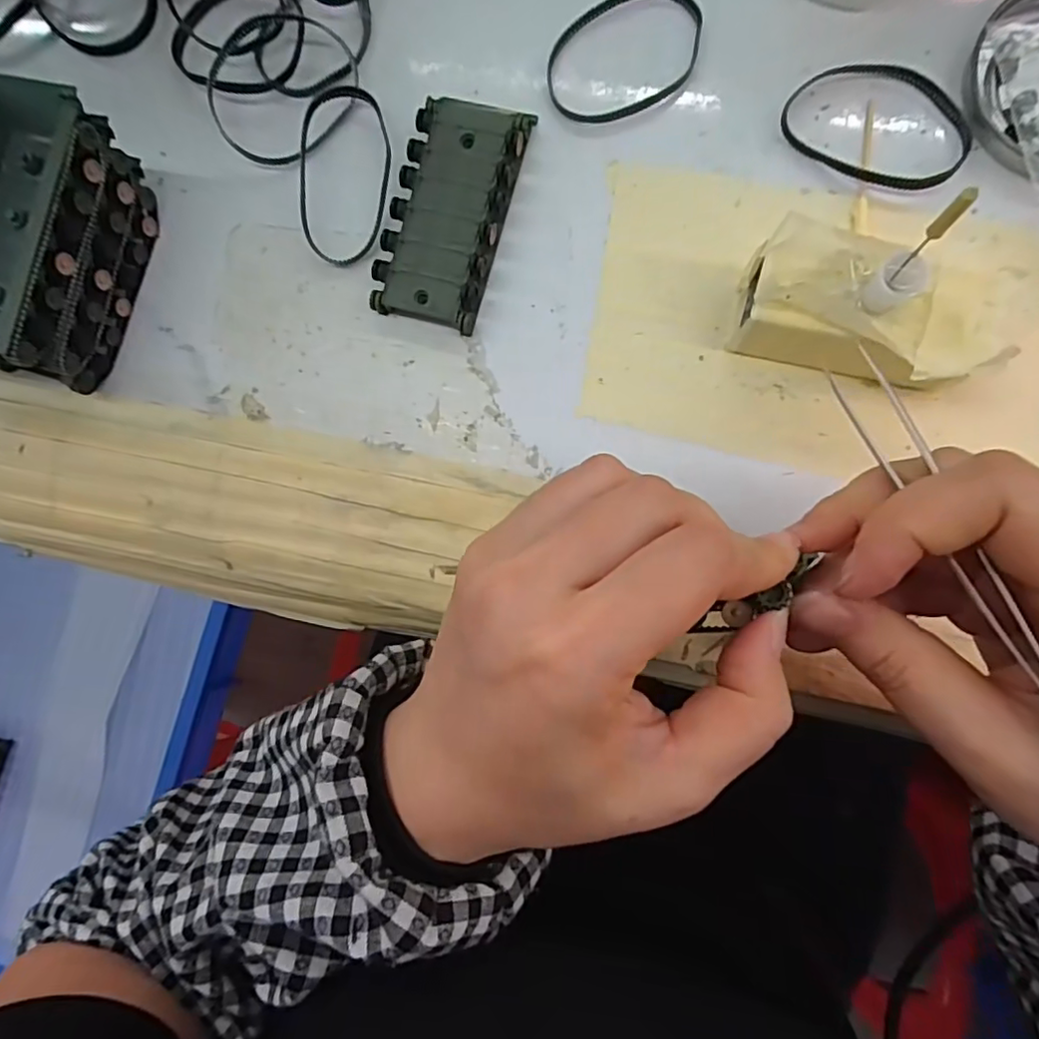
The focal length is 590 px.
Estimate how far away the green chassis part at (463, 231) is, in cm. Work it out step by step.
Opposite edges: (485, 104), (418, 319)
Actual size: about 9.2 cm
Size in pixels = sqrt((485 - 418)^2 + (319 - 104)^2) = 225 px
Distance from the camera = focal length * actual size / size in pixels = 590 * 9.2 / 225 = 24.1 cm
